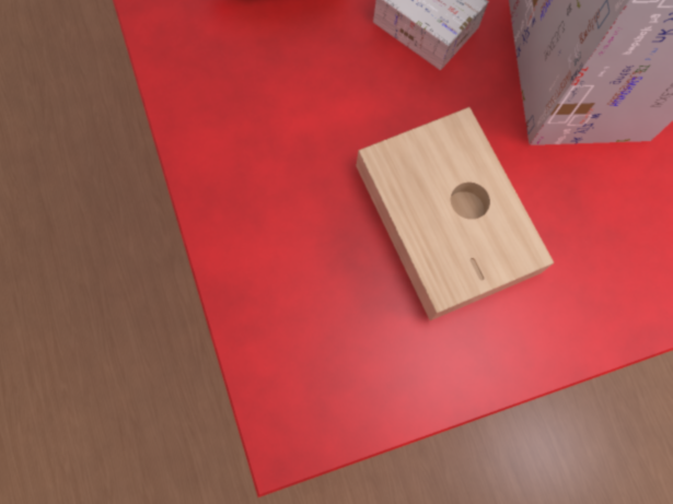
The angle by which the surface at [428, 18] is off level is 0 degrees.
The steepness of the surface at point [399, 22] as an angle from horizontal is 90 degrees.
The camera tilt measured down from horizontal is 74 degrees.
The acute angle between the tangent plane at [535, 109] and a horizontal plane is 90 degrees.
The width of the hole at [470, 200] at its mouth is 0.032 meters.
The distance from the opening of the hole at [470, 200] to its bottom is 0.021 meters.
